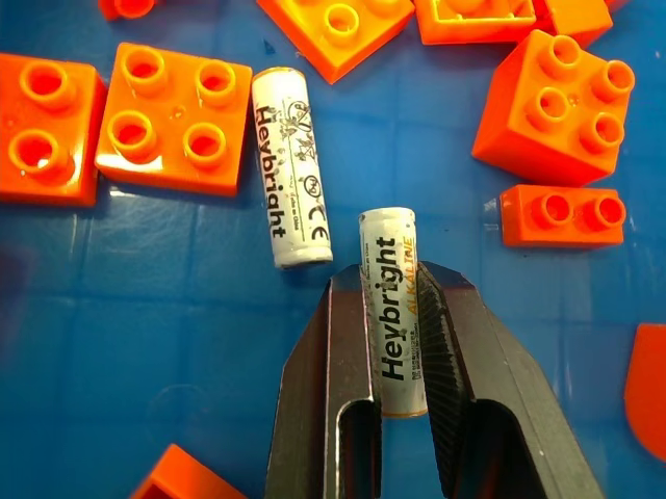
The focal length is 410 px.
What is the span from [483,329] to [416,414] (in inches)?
1.28

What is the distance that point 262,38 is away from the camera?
0.114 metres

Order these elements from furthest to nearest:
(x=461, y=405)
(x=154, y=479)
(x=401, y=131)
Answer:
(x=401, y=131), (x=154, y=479), (x=461, y=405)

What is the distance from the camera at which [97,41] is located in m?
0.105

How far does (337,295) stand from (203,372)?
41mm

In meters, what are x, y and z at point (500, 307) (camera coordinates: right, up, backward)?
(0.050, -0.017, -0.119)

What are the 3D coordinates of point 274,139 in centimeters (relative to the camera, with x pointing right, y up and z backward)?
(-1.3, 2.7, -9.9)

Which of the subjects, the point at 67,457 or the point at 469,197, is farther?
the point at 469,197

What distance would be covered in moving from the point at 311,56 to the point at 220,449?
0.104 metres

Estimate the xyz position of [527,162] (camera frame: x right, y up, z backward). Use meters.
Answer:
(0.057, 0.025, -0.117)

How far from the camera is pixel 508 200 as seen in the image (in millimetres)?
119

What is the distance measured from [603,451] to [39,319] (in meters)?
0.157

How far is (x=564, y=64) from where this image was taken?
10.6cm

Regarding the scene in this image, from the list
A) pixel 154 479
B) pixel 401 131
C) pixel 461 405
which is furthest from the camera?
pixel 401 131

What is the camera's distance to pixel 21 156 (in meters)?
0.088

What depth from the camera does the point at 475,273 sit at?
0.119m

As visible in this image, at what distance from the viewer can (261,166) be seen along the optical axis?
0.336 feet

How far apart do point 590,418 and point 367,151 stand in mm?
103

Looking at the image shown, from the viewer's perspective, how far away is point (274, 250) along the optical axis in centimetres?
10.0

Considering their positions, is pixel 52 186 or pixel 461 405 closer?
pixel 461 405

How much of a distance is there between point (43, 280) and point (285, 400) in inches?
2.77

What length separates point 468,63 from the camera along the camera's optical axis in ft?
0.415

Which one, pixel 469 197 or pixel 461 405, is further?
pixel 469 197
